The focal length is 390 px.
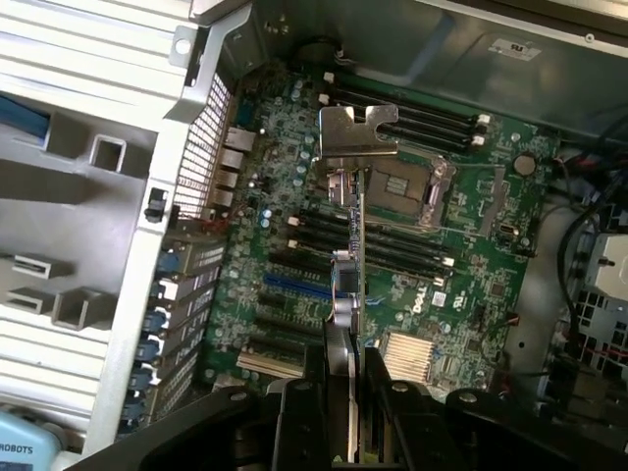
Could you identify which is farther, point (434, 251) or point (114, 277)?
point (114, 277)

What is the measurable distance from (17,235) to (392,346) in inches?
15.28

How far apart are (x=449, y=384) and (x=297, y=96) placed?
1.014ft

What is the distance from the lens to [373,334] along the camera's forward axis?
1.215 ft

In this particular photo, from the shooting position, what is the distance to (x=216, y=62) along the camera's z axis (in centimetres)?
23.0

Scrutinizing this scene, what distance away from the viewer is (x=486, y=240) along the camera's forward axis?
1.200 ft

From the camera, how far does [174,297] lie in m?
0.262

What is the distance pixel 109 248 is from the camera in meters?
0.387

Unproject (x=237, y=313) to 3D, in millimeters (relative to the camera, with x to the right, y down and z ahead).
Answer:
(-73, 71, 372)

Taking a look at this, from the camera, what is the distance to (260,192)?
366 millimetres

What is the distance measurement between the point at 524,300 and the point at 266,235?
25.7 cm

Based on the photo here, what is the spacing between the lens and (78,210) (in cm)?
38.4

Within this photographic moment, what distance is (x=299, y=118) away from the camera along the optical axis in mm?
364

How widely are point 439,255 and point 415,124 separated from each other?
0.125m

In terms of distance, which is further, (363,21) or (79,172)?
(79,172)

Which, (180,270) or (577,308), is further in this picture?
(577,308)

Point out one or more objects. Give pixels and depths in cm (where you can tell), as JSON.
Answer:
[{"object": "silver bracket", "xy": [357, 130]}, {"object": "processor socket", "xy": [397, 186], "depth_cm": 36.4}]

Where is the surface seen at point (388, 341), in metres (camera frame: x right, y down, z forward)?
(0.071, 0.097, 0.369)
